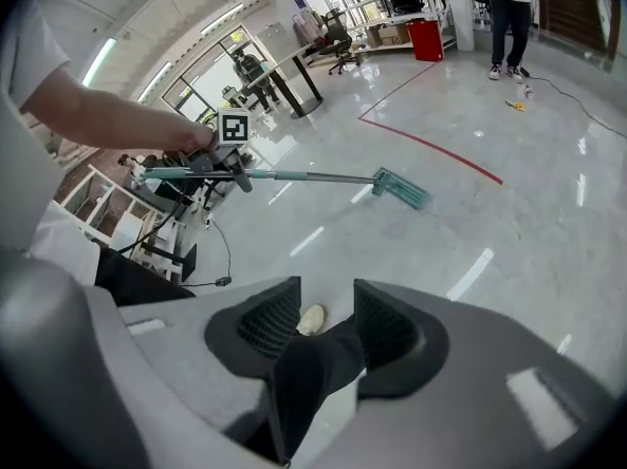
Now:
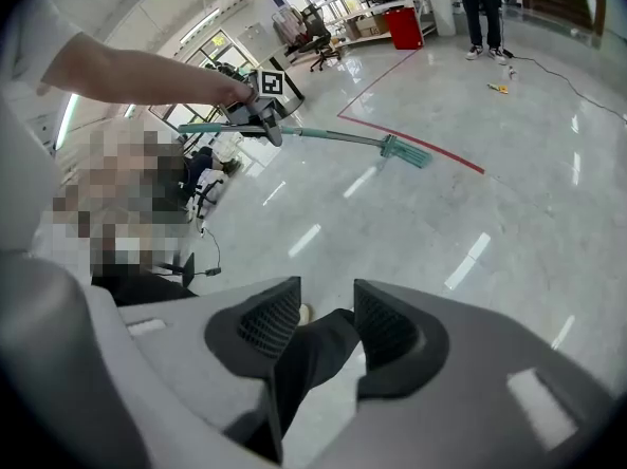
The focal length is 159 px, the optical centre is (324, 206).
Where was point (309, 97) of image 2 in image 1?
[327, 99]
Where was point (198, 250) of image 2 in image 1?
[201, 242]
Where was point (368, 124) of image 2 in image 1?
[390, 129]
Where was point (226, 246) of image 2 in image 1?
[233, 240]
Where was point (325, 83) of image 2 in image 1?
[341, 88]
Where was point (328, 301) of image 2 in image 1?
[341, 301]
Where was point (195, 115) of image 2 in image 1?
[207, 107]
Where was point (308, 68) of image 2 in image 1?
[326, 71]
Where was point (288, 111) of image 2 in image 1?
[304, 111]
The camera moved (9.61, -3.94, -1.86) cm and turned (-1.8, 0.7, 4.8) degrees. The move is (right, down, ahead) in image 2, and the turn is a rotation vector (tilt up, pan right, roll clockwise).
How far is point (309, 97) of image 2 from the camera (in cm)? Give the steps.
Match in image 1: (327, 99)
Lens distortion: too large to triangulate
Estimated depth: about 178.3 cm
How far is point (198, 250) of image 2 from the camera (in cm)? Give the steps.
Match in image 1: (201, 242)
Lens distortion: too large to triangulate
Estimated depth: about 163.9 cm
